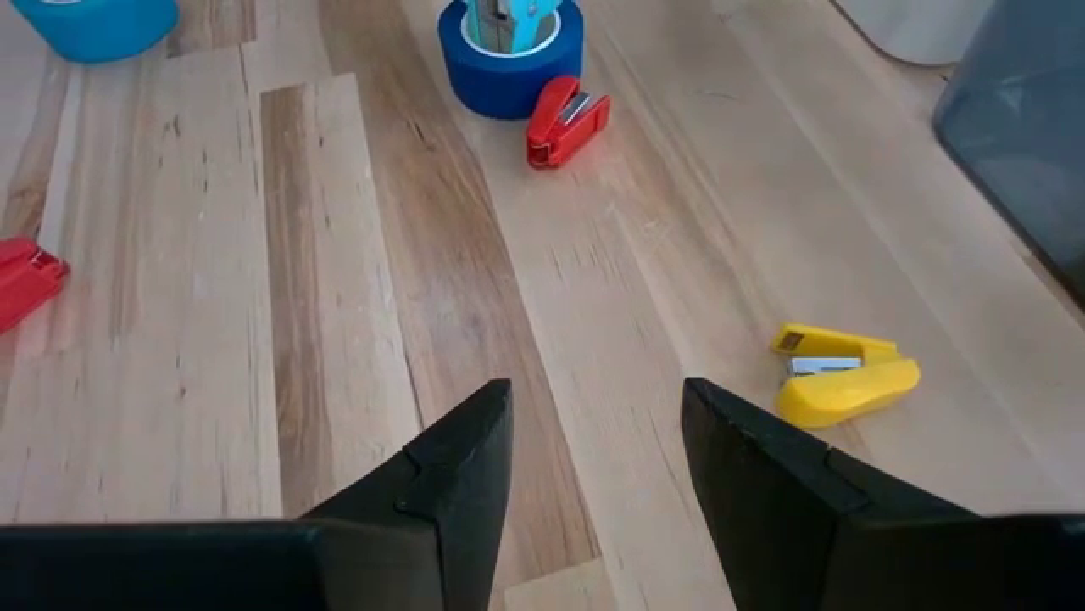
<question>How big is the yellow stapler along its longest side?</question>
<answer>Best guess, 0.038 m.</answer>
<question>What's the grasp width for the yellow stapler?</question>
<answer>Probably around 0.026 m.</answer>
